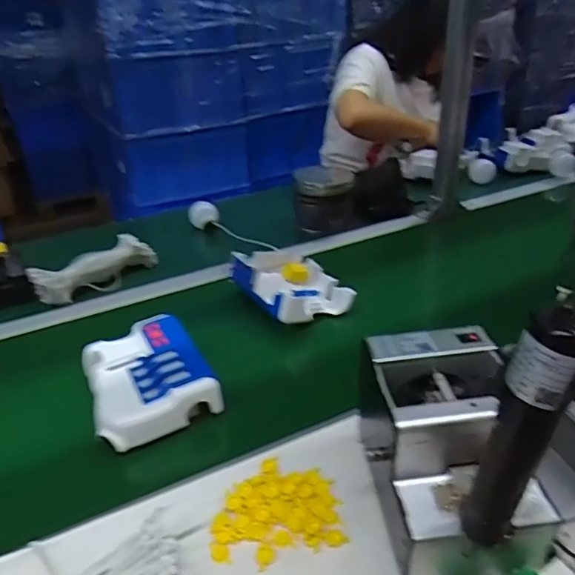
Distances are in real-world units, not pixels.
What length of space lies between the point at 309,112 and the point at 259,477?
1557 millimetres

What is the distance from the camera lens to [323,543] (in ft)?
1.57

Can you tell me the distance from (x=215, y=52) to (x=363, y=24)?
698 mm

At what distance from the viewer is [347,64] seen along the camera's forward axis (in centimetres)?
133.7

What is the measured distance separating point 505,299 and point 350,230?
36.0 cm

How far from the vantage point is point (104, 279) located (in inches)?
37.06

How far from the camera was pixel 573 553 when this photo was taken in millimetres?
456

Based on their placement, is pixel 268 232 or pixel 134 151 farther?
pixel 134 151

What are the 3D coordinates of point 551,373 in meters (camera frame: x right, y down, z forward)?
(0.155, 0.051, 0.295)

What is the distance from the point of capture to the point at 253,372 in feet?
2.81

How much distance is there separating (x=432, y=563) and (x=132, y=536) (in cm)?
27.1

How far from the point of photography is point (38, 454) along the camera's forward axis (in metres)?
0.84

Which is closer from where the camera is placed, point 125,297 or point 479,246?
point 125,297

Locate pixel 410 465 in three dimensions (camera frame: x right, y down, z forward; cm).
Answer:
(10.8, 15.6, 43.9)

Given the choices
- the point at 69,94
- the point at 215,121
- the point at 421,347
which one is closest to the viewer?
the point at 421,347

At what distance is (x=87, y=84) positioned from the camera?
2.04m

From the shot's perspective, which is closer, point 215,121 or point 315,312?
point 315,312

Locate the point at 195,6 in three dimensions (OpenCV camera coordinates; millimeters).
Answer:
(-321, -987, 1765)

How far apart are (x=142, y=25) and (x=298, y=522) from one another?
1.71 meters

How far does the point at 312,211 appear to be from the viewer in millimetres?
1066

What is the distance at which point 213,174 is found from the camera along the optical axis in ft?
6.84

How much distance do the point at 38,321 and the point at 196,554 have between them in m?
0.55

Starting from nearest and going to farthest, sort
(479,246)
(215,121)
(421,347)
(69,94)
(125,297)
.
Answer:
(421,347), (125,297), (479,246), (215,121), (69,94)
